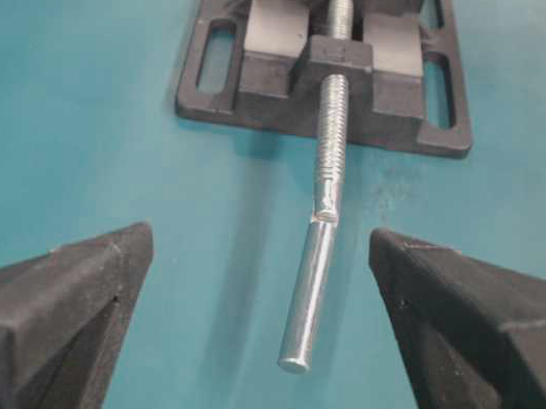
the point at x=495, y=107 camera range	401 mm
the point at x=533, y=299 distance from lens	106 mm
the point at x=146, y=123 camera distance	355 mm
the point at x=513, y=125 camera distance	394 mm
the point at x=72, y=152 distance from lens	336 mm
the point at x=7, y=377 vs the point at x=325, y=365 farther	the point at x=325, y=365
